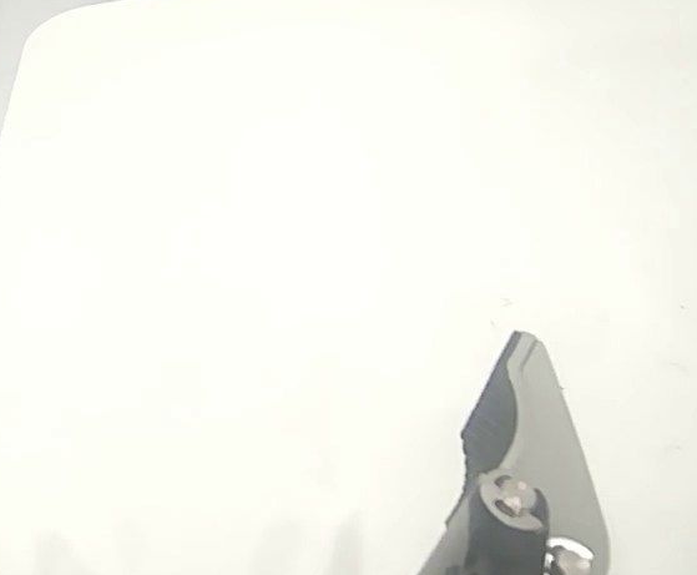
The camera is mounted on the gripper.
Input: How far from the camera would you say the point at (523, 21) is? Round it.
Output: about 49 cm
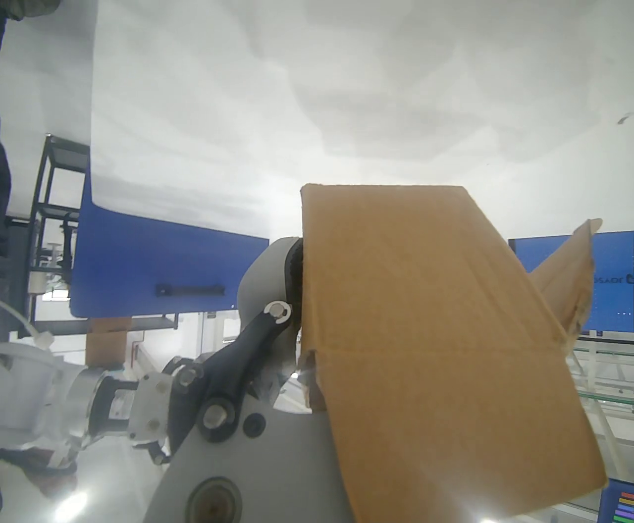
Input: How far from the camera would you say the point at (227, 194) is? Round it.
Output: about 27 cm
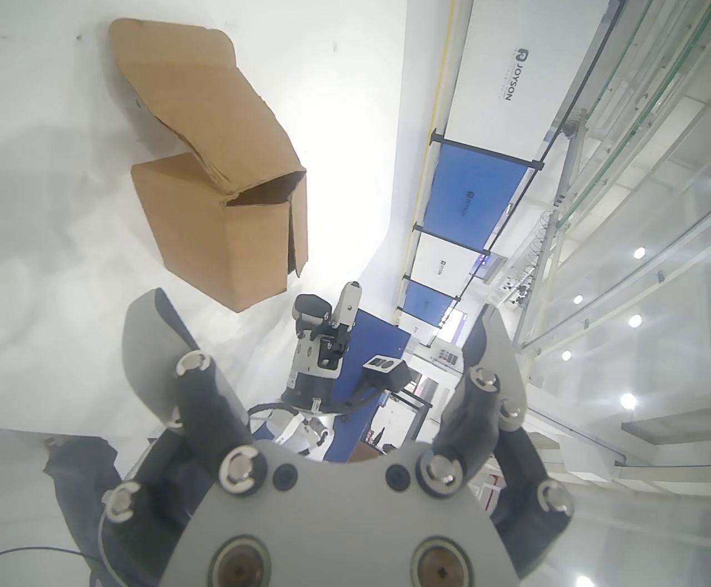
Input: How far from the camera would you say the point at (468, 306) is? Round it.
Output: about 642 cm
